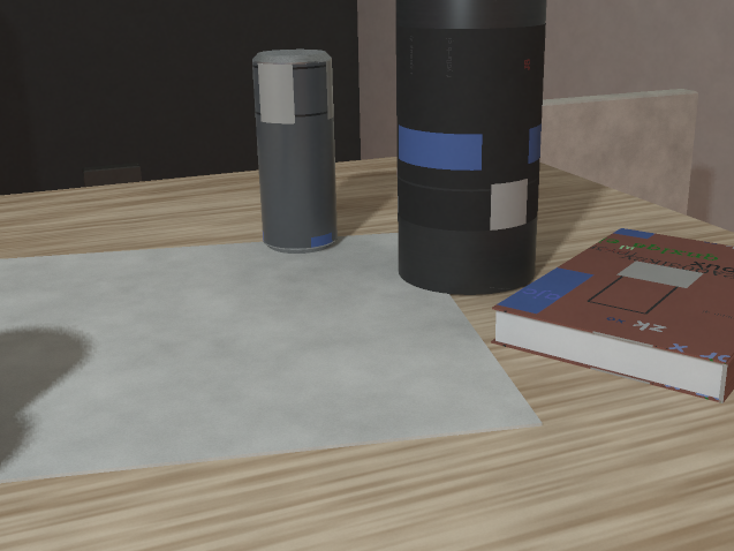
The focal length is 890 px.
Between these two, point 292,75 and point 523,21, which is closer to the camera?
point 523,21

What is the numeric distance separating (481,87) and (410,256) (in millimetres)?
114

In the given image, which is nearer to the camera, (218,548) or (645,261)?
(218,548)

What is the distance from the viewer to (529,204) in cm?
53.2

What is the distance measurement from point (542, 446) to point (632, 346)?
0.277 ft

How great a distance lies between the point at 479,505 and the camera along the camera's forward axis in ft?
1.086

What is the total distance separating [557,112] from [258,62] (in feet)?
4.003

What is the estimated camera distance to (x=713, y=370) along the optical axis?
402mm

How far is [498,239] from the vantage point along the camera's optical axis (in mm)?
525

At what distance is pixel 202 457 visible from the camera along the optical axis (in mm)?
365

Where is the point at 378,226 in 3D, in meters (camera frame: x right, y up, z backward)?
(0.009, 0.038, -0.681)

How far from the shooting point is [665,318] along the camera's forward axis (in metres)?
0.444

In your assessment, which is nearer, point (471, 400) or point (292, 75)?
point (471, 400)

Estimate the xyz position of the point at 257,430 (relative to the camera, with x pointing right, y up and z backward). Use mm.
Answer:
(-47, -67, -385)

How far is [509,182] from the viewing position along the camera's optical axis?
0.516m

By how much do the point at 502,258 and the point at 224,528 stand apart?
10.51 inches

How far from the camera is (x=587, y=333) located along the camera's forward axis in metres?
0.436

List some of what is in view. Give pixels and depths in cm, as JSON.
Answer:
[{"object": "can", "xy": [295, 149], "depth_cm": 58.8}, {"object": "book", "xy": [658, 310], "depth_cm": 45.4}]
